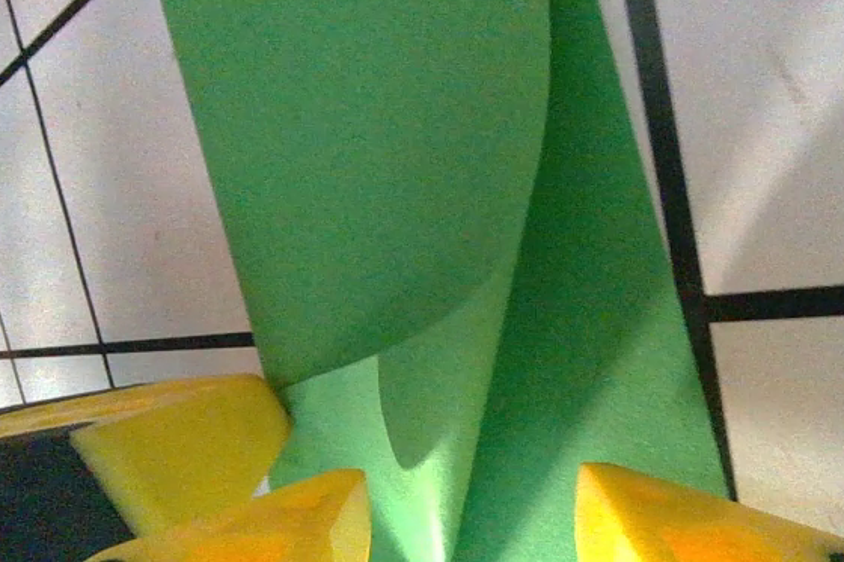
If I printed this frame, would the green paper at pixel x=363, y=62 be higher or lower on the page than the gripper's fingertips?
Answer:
Higher.
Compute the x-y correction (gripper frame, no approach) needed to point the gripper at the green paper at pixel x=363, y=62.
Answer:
Left 2 cm, up 6 cm.
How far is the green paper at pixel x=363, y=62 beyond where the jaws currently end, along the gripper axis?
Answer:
5 cm.
